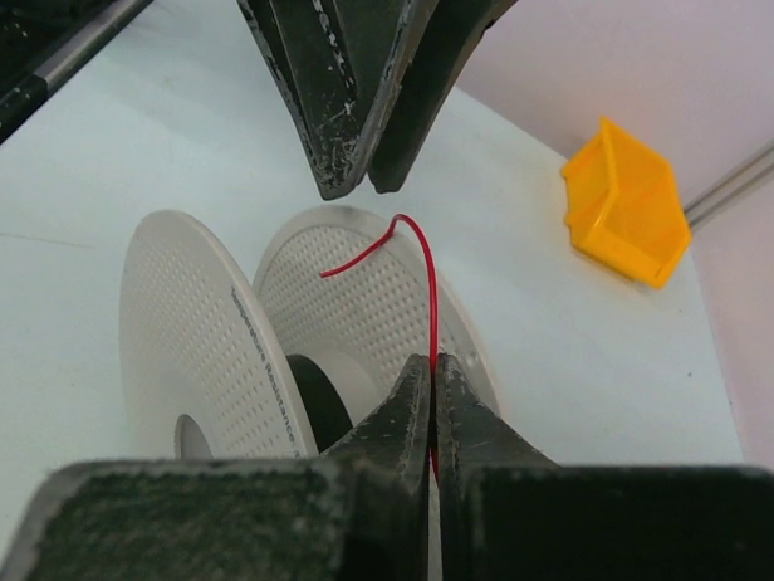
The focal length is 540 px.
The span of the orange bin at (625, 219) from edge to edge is 17 cm.
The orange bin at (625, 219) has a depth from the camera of 68 cm.
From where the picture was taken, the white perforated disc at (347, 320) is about 21 cm away.
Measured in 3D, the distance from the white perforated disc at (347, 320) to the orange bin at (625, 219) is 56 cm.
